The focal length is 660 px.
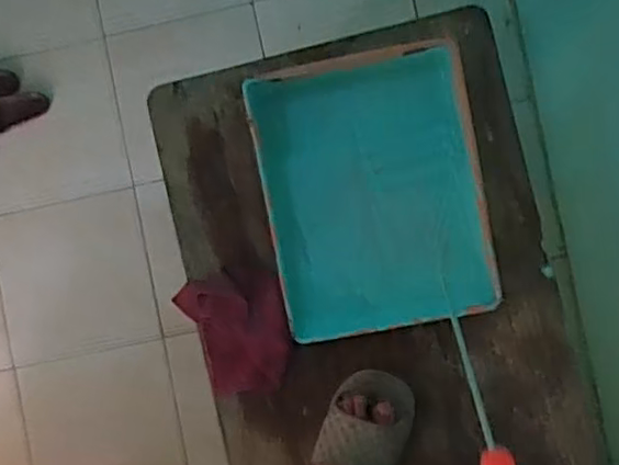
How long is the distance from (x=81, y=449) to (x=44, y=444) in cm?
10.0

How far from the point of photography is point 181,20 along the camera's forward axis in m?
1.94

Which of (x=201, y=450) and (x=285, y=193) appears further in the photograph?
(x=201, y=450)

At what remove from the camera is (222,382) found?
2.991ft

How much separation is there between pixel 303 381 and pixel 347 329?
3.94 inches

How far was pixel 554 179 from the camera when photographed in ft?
5.30

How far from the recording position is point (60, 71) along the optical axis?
1850 millimetres

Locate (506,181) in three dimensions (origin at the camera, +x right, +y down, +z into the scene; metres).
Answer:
(0.271, -0.070, 0.910)

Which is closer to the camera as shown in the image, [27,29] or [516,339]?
[516,339]

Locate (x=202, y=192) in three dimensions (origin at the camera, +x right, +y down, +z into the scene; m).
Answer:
(-0.152, -0.057, 0.939)

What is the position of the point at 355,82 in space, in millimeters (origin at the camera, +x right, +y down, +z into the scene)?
(62, -203, 896)

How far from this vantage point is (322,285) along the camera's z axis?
0.89 metres

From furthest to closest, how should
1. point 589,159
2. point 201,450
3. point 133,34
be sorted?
point 133,34
point 201,450
point 589,159

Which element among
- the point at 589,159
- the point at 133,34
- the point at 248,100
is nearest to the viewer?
the point at 248,100

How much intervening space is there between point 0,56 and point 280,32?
78.5cm

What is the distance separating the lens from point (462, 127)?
88.1cm

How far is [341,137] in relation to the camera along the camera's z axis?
901 millimetres

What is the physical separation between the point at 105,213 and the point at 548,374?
1.30 metres

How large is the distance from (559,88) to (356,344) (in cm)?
92.6

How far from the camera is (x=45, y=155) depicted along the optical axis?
1.83m

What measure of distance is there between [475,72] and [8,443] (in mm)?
1535

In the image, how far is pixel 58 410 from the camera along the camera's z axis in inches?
69.08
